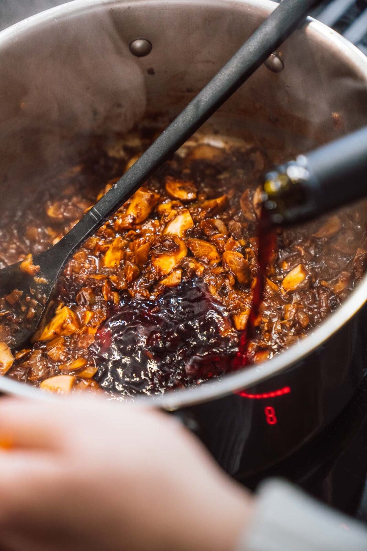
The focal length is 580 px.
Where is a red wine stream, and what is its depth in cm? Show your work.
Position in the image: (257, 286)
Endpoints: (241, 367), (266, 211)
Apparent size = √((266 - 241)² + (367 - 211)²) = 158 px
Real size ≈ 10.5 cm
Depth = focal length · real size / apparent size = 580 · 10.5 / 158 = 38.5 cm
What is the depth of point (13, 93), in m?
0.421
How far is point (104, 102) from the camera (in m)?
0.468
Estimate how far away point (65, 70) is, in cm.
43.3
